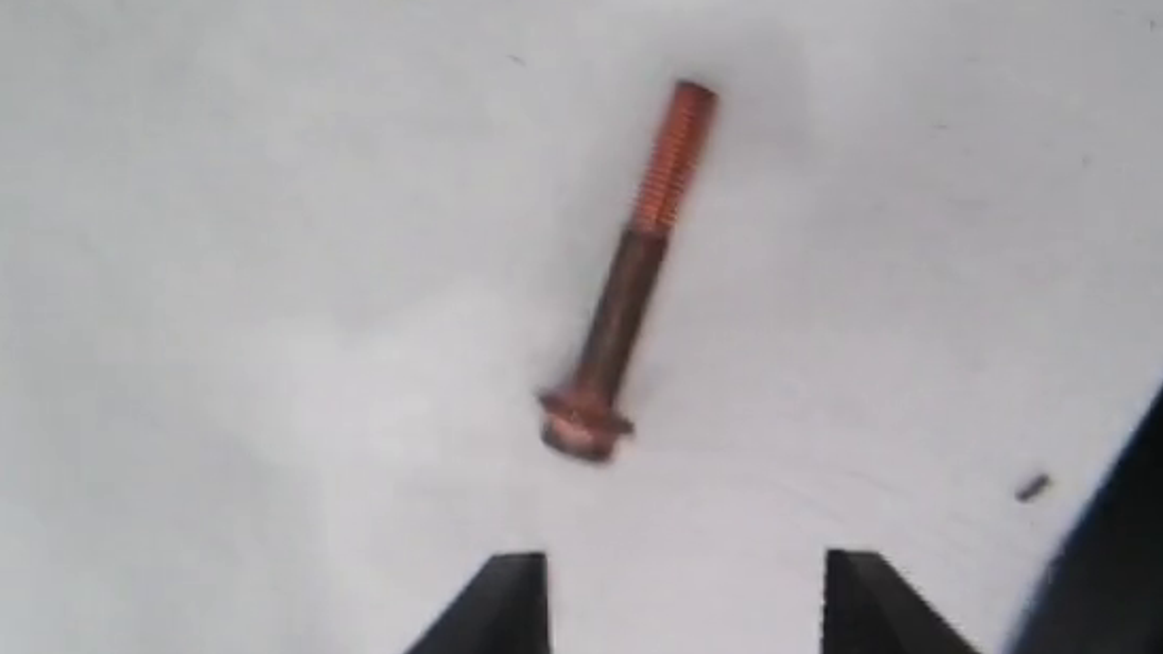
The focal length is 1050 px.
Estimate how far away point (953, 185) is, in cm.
22.3
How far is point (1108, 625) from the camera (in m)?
0.242
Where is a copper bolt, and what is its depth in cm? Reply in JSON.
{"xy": [582, 427], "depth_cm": 22.2}
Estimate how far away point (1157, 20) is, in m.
0.220
